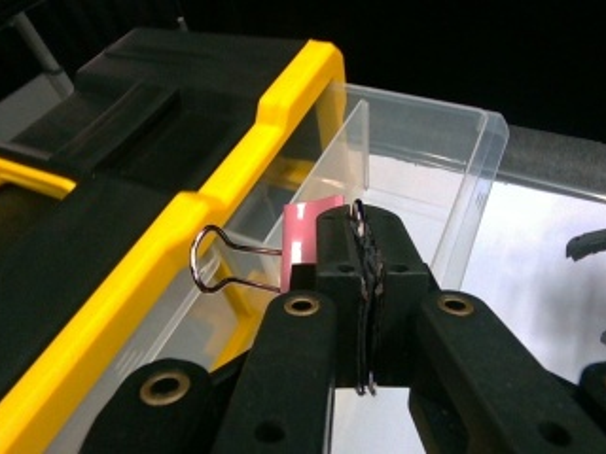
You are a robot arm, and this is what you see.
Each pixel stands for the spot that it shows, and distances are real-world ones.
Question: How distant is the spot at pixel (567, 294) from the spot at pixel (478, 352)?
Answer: about 46.6 centimeters

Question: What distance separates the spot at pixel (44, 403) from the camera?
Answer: about 12.4 centimeters

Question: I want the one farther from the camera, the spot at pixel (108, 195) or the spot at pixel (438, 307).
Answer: the spot at pixel (108, 195)

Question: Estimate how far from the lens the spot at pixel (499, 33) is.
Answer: about 116.8 centimeters

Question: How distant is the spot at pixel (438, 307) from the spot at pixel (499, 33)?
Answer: about 135.2 centimeters

